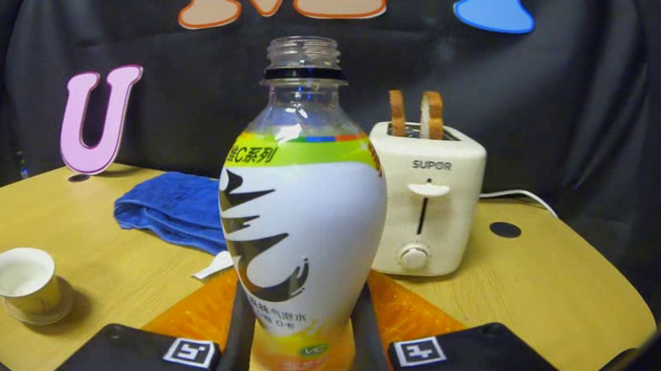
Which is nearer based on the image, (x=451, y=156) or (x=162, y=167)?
(x=451, y=156)

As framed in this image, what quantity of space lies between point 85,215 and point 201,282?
28.4cm

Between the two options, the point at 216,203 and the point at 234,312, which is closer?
the point at 234,312

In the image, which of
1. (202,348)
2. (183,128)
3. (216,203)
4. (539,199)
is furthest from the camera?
(183,128)

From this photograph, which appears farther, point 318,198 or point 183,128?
point 183,128

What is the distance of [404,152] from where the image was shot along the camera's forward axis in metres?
0.238

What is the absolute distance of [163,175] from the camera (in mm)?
473

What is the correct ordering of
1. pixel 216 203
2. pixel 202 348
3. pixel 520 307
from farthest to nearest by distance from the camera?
1. pixel 216 203
2. pixel 520 307
3. pixel 202 348

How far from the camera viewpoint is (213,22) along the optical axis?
1.309 feet

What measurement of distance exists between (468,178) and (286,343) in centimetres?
20.7

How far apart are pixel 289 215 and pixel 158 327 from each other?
0.073m

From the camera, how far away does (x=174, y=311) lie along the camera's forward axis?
0.303 ft

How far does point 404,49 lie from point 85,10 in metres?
0.772

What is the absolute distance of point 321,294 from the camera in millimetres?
88

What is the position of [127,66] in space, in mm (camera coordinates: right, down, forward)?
(-444, -281, 455)

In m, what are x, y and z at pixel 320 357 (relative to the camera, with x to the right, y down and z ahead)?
(-0.002, 0.092, 0.110)

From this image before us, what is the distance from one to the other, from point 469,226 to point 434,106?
151mm

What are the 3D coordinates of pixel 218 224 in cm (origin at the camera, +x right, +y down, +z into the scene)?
(-14.0, 5.9, 33.9)

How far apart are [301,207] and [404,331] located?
0.221 ft

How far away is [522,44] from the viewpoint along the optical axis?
34.6 centimetres

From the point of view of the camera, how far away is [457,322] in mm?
92

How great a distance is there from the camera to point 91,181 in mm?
481

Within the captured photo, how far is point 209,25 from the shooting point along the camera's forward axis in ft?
1.323
